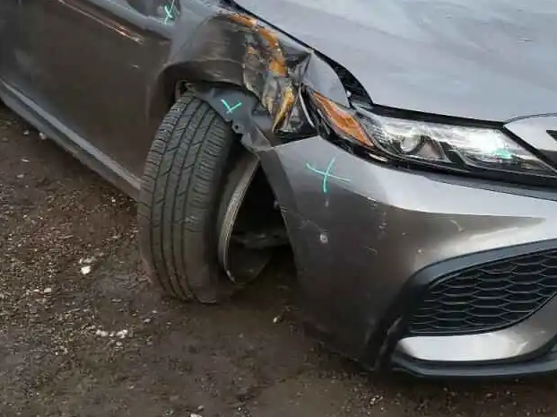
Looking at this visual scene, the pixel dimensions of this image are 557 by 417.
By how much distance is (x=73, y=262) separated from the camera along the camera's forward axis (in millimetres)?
3578

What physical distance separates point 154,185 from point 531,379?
50.0 inches

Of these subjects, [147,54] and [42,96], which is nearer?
[147,54]

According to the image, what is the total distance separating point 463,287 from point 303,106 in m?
0.63

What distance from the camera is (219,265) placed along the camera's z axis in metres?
2.94

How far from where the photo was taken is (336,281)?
7.80ft

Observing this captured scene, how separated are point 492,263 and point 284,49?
2.68ft

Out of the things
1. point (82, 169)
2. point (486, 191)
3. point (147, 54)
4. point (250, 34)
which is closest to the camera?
point (486, 191)

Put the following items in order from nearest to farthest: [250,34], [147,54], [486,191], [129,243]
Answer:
[486,191]
[250,34]
[147,54]
[129,243]

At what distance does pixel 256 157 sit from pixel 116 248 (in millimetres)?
1241

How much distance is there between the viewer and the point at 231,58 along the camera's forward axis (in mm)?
2670

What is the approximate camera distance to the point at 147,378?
2812 millimetres

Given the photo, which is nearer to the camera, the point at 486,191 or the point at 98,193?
the point at 486,191

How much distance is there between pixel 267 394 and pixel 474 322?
706 mm

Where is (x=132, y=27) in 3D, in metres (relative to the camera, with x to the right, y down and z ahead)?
(-0.50, -0.62, 3.15)

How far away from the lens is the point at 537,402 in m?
2.58

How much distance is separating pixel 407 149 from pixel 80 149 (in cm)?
188

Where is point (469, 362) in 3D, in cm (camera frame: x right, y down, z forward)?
(48, 39, 230)

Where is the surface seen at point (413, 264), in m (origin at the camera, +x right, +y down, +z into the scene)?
(0.33, 0.14, 2.22)

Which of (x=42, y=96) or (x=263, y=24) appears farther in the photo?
(x=42, y=96)

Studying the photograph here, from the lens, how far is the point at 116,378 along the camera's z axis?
2.83 metres

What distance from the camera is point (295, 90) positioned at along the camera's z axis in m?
2.42

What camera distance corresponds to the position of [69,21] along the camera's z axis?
11.7ft
